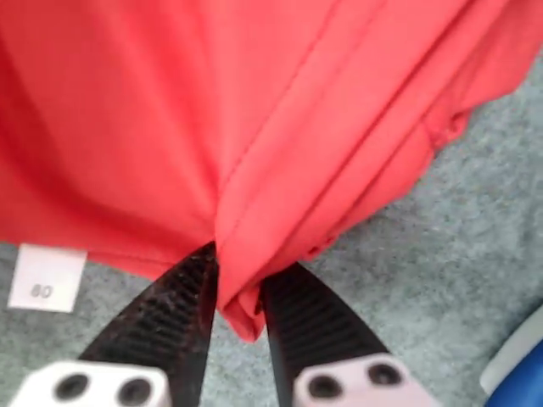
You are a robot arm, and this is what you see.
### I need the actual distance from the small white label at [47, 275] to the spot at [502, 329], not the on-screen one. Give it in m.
0.162

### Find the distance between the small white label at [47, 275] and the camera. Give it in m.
0.133

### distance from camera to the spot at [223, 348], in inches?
5.8

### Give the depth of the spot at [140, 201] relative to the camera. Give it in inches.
4.9

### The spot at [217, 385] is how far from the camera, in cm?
15.6

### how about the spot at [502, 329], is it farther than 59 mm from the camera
yes

